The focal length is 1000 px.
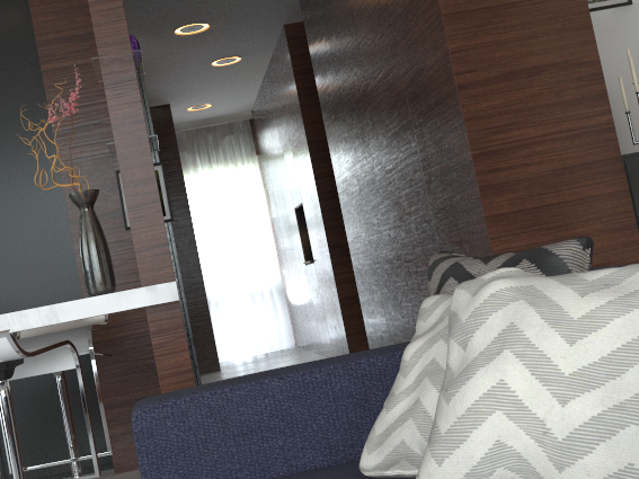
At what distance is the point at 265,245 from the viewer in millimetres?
10648

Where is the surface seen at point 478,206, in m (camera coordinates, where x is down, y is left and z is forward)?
(-0.12, -0.58, 3.70)

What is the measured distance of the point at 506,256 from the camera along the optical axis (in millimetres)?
1971

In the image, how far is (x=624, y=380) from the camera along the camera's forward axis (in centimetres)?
135

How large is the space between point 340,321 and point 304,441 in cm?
525

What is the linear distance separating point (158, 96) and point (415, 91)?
506 centimetres

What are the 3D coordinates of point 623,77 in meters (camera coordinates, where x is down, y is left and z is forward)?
(-0.68, -1.26, 4.23)

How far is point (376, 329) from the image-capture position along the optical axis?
6040 mm

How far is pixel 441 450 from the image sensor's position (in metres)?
1.44

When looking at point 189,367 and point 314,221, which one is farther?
point 314,221

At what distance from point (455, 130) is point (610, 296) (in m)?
2.41

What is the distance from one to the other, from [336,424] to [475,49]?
78.9 inches

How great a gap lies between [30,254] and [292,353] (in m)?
5.39

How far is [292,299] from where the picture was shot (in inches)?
399

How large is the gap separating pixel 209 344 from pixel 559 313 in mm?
7942

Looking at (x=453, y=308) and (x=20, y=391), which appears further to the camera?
(x=20, y=391)

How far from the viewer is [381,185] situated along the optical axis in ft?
17.0

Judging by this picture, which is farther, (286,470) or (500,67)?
(500,67)

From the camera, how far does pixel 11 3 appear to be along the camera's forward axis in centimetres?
458

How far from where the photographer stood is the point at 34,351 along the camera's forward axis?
2930 mm

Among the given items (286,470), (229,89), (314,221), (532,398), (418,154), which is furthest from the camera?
(229,89)

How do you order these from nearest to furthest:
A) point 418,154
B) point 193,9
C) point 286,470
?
1. point 286,470
2. point 418,154
3. point 193,9

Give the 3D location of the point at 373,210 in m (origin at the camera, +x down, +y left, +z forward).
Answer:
(-0.16, -0.29, 5.48)
